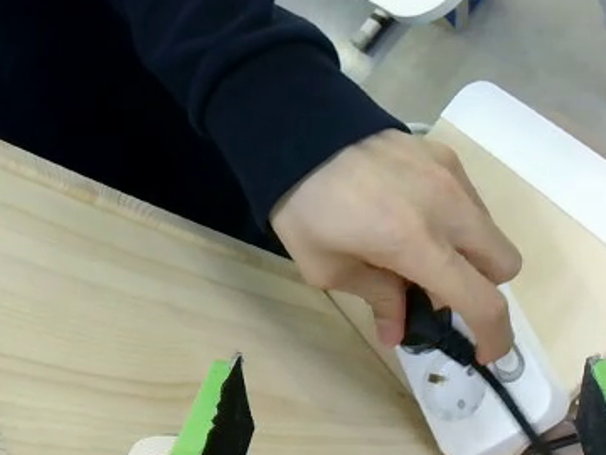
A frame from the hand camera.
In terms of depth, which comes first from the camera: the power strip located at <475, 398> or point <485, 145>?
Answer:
power strip located at <475, 398>
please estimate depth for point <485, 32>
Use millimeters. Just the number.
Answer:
1633
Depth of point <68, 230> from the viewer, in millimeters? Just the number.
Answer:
259
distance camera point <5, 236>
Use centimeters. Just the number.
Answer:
22.0
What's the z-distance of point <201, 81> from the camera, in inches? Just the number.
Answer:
11.2
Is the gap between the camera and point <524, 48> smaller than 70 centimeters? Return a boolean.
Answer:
False
